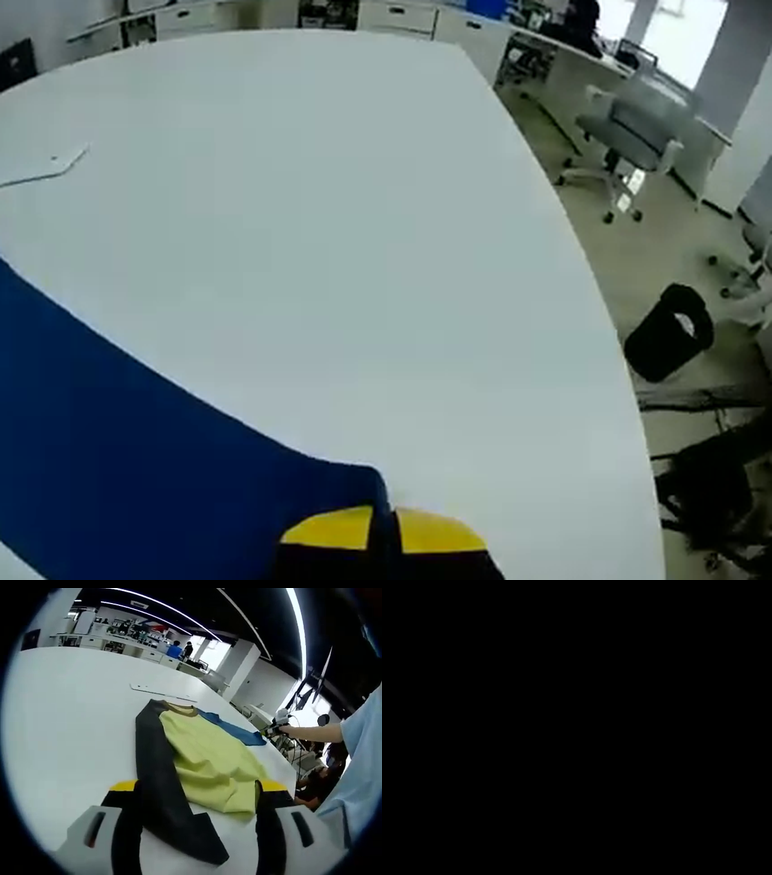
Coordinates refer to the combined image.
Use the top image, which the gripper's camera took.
Am I right that the chair located at (629, 139) is closer to the camera than the blue sleeve located at (107, 447), or not? Yes or no?
No
What's the distance from my viewpoint to the black bin located at (669, 334), in centimeters? Roughly is fine. Answer in a sentence.
In this image, the depth of the black bin located at (669, 334) is roughly 104 centimeters.
Tell me how far it is between pixel (349, 202) and the blue sleeve located at (107, 447). Answer in centimeters. Roughly is fine. Answer in a sentence.
The estimated distance from the blue sleeve located at (107, 447) to pixel (349, 202) is 20 centimeters.
closer to camera: pixel (393, 253) or pixel (618, 438)? Answer in a sentence.
Of pixel (393, 253) and pixel (618, 438), the camera is closer to pixel (618, 438).
how far away is pixel (482, 236) from the camera in this shot
Answer in centimeters. Roughly is fine. Answer in a sentence.
The camera depth at pixel (482, 236) is 25 centimeters.
Tell me if pixel (139, 227) is nearer to the camera than 39 centimeters. Yes or no?
Yes
From the camera, how far is pixel (565, 287), in centimeters? Roughly is fine. Answer in a sentence.
Pixel (565, 287) appears at a camera distance of 23 centimeters.
Find the distance between pixel (349, 202) and the camera. Answer in centimeters. Roughly is fine. Answer in a sentence.
Seen from the camera, pixel (349, 202) lies at a depth of 25 centimeters.
